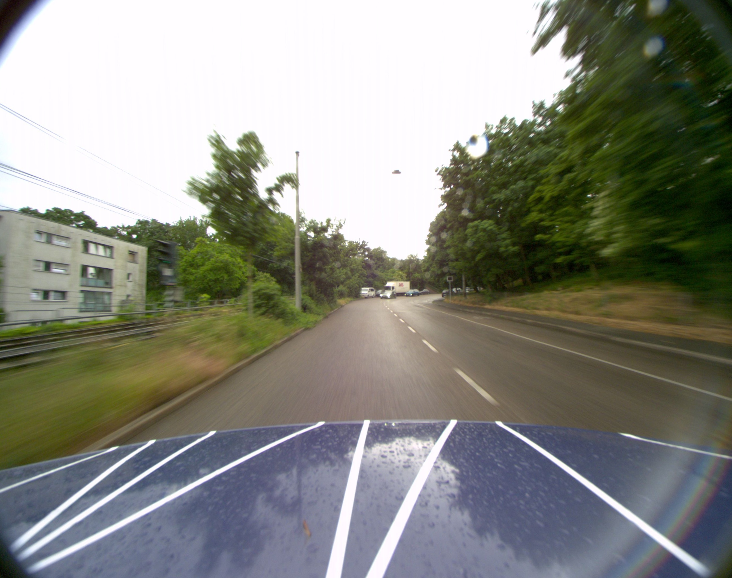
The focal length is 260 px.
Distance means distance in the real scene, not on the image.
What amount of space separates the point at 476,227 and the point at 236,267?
3562cm

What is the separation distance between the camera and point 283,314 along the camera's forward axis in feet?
33.6

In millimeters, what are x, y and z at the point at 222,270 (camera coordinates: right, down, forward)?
(-22055, -3193, 39017)

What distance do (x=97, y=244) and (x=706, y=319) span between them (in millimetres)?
45602

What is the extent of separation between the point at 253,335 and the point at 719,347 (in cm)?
1192

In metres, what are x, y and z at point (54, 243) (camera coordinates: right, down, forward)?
(-30.18, -4.64, 24.76)

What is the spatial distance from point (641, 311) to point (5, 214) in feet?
142

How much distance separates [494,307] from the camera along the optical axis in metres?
19.4

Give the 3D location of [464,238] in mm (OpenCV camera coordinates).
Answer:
(7701, -4253, 20403)

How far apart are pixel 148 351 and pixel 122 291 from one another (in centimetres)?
3624

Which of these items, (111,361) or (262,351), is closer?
(111,361)

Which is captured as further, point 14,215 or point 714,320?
point 14,215

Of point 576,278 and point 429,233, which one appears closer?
point 576,278

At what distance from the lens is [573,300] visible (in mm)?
12810

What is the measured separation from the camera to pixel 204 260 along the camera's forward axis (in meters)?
39.2

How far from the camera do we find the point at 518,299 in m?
18.1

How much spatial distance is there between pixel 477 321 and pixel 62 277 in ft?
124

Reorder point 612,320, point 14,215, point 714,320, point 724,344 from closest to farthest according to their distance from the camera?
point 724,344 < point 714,320 < point 612,320 < point 14,215

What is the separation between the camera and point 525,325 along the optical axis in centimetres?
1205

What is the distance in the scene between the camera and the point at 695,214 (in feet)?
21.1

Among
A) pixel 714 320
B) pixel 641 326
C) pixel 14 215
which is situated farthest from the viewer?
pixel 14 215

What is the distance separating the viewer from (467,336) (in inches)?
365

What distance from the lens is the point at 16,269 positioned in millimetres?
21945
